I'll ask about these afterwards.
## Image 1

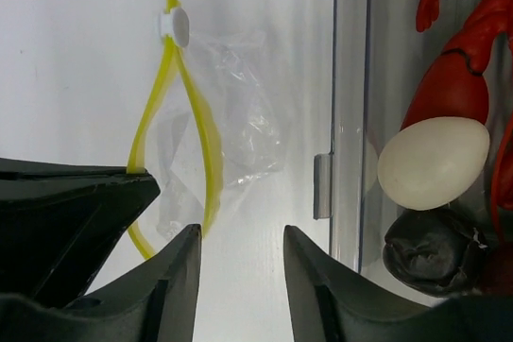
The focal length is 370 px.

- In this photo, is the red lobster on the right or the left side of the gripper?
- Right.
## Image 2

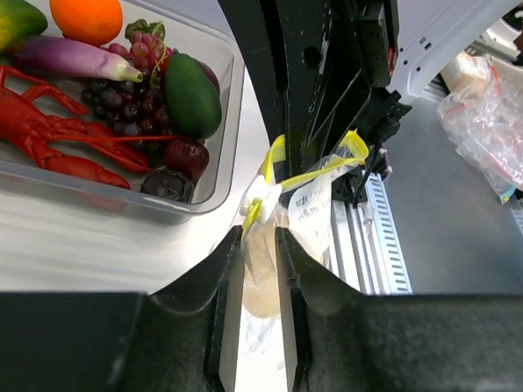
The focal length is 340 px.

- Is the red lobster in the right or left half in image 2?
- Left.
